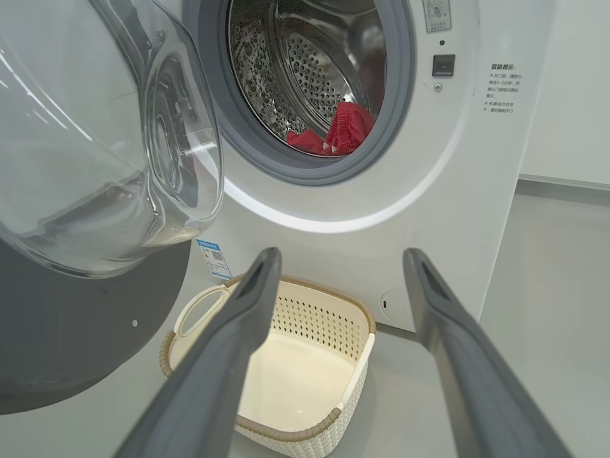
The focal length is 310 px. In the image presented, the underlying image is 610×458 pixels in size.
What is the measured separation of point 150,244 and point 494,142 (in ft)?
1.16

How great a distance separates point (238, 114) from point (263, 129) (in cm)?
4.7

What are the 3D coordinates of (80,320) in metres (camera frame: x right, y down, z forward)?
(-0.172, 0.070, 0.242)

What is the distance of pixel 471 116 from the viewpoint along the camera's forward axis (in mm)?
321

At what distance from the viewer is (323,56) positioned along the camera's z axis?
2.392ft

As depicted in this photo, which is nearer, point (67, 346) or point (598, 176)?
point (67, 346)

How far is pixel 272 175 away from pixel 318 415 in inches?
15.15

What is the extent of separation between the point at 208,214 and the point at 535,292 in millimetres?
674

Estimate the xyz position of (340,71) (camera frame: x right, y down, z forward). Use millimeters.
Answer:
(81, -351, 716)

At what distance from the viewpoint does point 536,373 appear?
46.9 cm

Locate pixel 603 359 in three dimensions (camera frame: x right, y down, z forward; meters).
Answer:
(0.512, 0.223, 0.464)

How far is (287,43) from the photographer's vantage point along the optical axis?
757 mm

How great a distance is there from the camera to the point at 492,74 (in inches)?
11.59

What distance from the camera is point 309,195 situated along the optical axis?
0.50m

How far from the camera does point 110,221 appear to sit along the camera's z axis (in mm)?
241

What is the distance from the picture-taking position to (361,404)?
48.1 centimetres

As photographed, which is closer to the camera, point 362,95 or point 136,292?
point 136,292

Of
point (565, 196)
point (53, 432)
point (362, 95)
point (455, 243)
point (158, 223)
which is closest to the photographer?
point (158, 223)

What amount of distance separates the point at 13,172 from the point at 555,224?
3.435 feet

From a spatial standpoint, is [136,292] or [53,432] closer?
[136,292]

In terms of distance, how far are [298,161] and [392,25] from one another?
0.770 ft

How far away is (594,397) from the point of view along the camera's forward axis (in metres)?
0.42

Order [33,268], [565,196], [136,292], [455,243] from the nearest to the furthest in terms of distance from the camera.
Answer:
[33,268] < [136,292] < [455,243] < [565,196]
